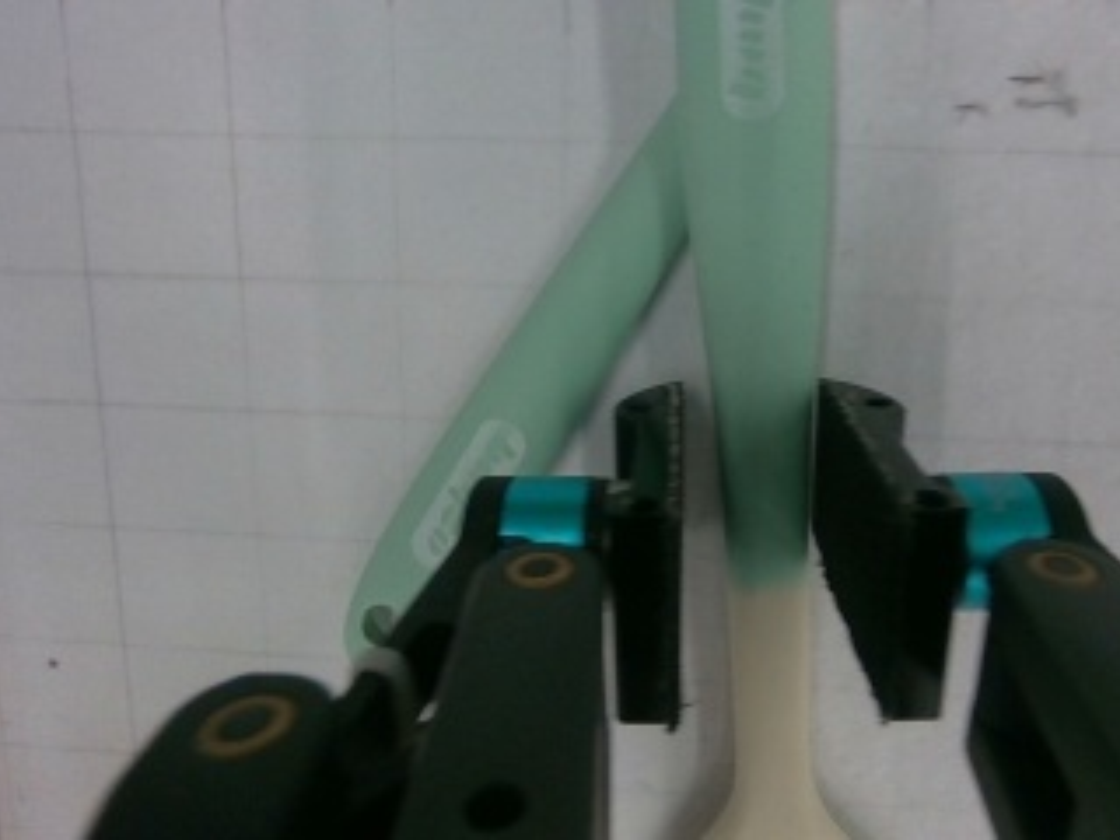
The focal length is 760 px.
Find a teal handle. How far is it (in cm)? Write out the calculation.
Location: (516, 425)
Opposite edges: (486, 369), (571, 425)
Apparent size = √((571 - 486)² + (425 - 369)²) = 102 px
Real size ≈ 1.4 cm
Depth = focal length · real size / apparent size = 760 · 1.4 / 102 = 10.4 cm
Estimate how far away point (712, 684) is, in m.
0.117
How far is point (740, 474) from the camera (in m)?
0.091
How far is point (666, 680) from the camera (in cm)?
7.4
